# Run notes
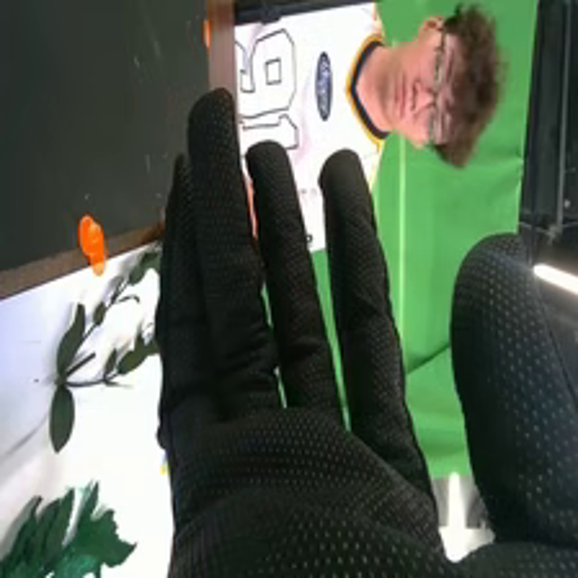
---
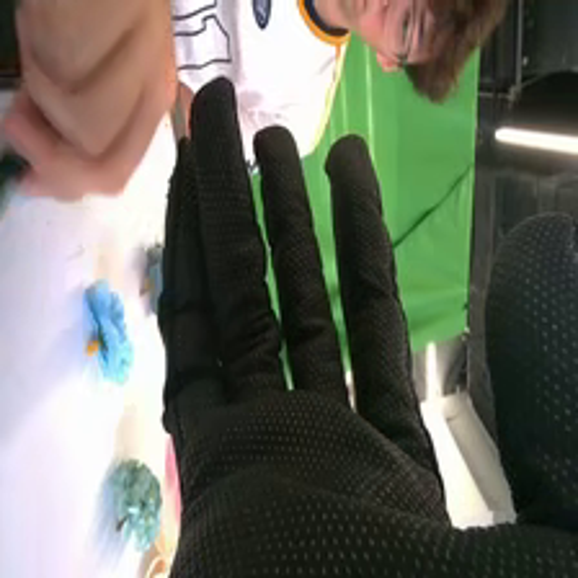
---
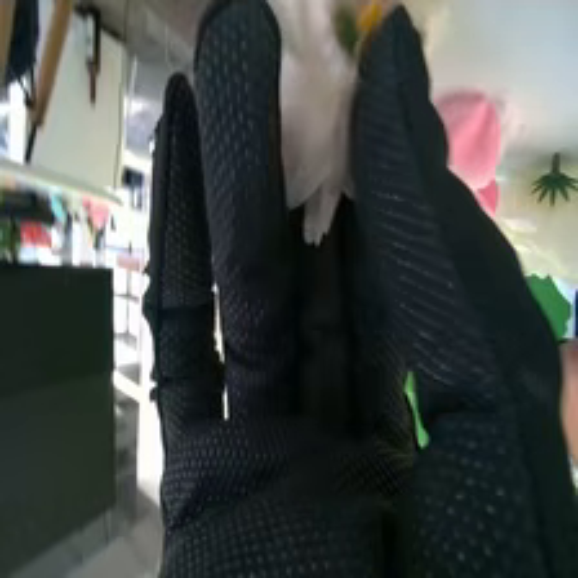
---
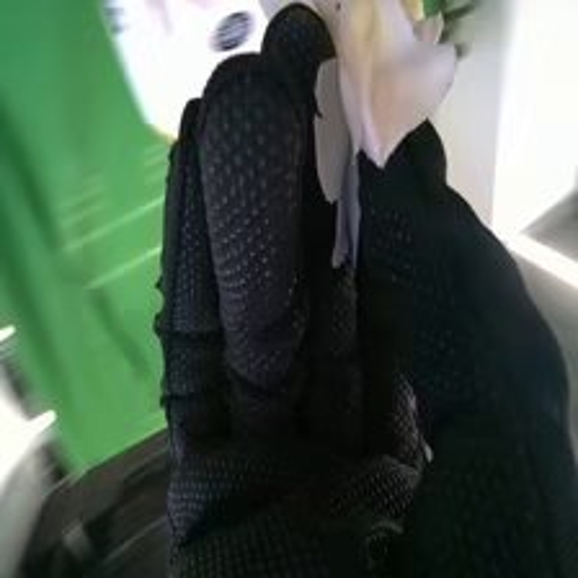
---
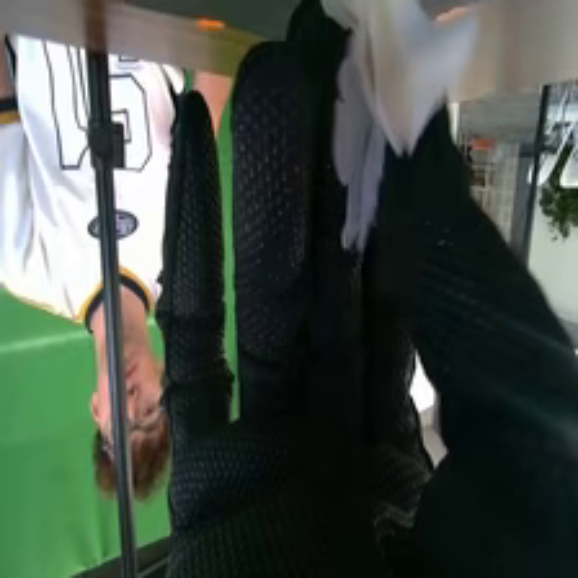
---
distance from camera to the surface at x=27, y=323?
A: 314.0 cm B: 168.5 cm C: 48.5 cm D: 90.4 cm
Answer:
D
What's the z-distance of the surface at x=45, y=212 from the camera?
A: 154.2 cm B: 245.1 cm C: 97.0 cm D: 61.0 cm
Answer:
D
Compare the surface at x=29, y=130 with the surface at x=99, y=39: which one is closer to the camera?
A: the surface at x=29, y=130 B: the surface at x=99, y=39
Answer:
B
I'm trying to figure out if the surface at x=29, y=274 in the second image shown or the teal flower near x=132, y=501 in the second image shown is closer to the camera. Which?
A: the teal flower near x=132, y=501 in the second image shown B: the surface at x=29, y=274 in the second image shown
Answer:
B
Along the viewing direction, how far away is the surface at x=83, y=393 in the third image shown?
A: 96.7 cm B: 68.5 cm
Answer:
B
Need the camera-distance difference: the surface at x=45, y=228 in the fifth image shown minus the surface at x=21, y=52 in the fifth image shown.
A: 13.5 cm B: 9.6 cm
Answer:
B
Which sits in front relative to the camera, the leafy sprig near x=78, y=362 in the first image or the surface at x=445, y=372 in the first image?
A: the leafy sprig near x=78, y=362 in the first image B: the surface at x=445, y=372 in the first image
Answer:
A
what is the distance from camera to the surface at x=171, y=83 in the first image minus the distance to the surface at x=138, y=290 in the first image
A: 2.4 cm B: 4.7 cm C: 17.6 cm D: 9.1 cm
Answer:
B
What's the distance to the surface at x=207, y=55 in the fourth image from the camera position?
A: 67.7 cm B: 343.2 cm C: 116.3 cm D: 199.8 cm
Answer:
A
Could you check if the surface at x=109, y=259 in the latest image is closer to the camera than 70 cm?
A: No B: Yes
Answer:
B
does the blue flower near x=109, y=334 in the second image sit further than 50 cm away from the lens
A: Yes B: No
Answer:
B
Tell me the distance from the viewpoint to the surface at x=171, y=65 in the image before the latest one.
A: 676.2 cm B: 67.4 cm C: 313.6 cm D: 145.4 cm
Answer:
B
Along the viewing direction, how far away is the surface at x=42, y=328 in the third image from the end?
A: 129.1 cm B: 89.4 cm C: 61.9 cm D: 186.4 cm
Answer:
C
